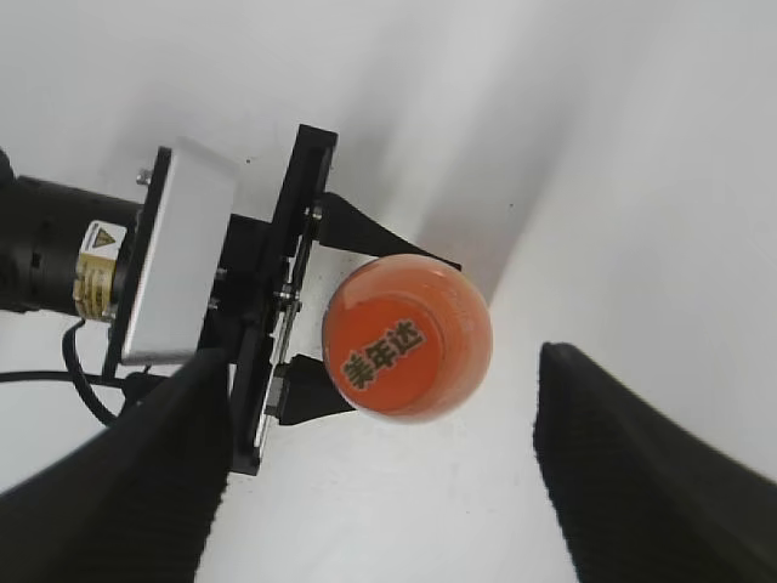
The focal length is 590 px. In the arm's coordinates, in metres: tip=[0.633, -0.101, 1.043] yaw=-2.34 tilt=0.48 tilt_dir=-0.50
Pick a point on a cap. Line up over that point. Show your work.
Cap: at (406, 338)
Where the gripper would land: (400, 372)
Error right in the picture ≈ 0.001 m
Error up in the picture ≈ 0.009 m
Picture right, in the arm's axes = (cos(yaw), sin(yaw)) = (cos(-2.34), sin(-2.34)) = (-0.696, -0.718)
Picture up, in the arm's axes = (-sin(yaw), cos(yaw)) = (0.718, -0.696)
Move = error right * picture right + error up * picture up = 0.001 * (-0.696, -0.718) + 0.009 * (0.718, -0.696) = (0.006, -0.007) m
New position = tip + move = (0.633, -0.101) + (0.006, -0.007) = (0.639, -0.108) m
Distance to move = sqrt(0.006^2 + (-0.007)^2) = 0.009 m
Already lined up (within 0.02 m)? 0.009 < 0.02, so yes
